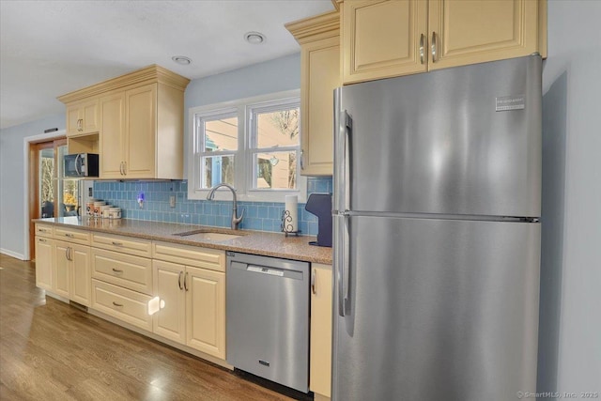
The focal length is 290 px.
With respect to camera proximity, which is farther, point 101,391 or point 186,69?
point 186,69

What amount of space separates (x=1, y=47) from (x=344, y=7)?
2.82m

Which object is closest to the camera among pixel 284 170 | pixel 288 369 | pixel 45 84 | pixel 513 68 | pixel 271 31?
pixel 513 68

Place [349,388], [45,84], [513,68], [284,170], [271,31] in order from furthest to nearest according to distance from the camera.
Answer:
1. [45,84]
2. [284,170]
3. [271,31]
4. [349,388]
5. [513,68]

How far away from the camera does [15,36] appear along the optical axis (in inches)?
88.2

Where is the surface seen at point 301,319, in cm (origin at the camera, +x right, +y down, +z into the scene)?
(1, 70, 172)

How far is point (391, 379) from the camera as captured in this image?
1.24 meters

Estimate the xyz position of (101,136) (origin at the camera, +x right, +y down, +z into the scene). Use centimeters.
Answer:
(-226, -73, 335)

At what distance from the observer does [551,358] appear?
1.19 meters

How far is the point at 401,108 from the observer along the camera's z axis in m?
1.23

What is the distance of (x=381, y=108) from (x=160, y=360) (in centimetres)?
233

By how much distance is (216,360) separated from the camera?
2146 millimetres

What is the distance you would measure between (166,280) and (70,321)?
1.42 metres

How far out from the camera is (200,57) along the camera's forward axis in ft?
8.59

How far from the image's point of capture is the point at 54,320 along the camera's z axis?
2.87 metres

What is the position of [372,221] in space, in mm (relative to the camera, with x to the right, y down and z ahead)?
(309, 89, 1269)

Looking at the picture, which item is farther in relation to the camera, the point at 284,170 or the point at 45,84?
the point at 45,84

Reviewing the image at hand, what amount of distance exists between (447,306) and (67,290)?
12.0 ft

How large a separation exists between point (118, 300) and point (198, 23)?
94.3 inches

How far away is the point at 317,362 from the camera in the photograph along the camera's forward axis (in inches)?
66.6

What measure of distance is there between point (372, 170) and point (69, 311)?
11.6 ft

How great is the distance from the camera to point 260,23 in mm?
2080
